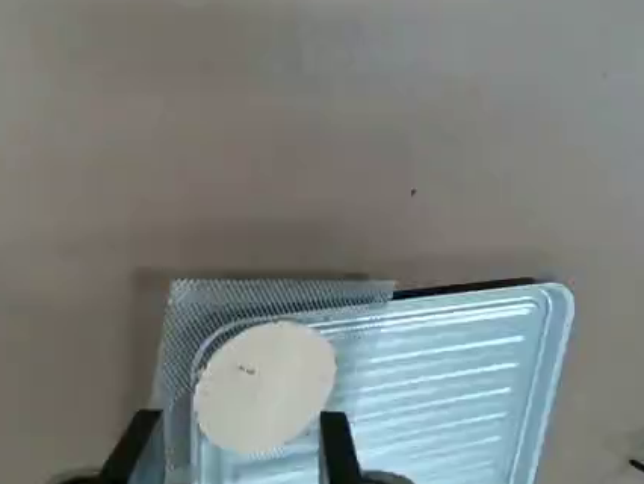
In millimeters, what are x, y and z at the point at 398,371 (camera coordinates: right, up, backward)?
(47, -81, -369)

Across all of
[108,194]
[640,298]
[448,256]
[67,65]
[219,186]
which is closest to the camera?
[67,65]

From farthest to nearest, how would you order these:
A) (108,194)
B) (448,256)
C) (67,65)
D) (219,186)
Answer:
1. (448,256)
2. (219,186)
3. (108,194)
4. (67,65)

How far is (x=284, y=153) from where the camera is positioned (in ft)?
0.96

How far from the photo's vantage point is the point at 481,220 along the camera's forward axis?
1.182ft

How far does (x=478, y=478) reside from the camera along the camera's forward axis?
0.43 metres

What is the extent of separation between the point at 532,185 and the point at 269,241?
0.561 feet

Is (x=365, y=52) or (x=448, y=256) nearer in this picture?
(x=365, y=52)

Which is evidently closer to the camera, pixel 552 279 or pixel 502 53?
pixel 502 53

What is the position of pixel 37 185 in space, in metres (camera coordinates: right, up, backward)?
(-0.125, 0.025, -0.248)

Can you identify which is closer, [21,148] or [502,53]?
[21,148]

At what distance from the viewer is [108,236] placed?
269 mm

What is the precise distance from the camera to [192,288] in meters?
0.29

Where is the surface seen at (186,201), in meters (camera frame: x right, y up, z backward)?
(-0.066, 0.019, -0.280)

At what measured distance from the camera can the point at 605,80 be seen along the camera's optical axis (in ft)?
1.20

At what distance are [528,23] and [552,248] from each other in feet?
0.47

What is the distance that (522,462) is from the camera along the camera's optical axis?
0.44 meters

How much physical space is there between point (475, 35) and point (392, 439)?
0.25m

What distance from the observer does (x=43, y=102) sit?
23.9 centimetres

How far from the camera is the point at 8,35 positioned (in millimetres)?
226

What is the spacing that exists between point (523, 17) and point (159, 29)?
197 mm

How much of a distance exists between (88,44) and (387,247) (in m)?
0.19

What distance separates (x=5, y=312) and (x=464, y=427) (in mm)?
302
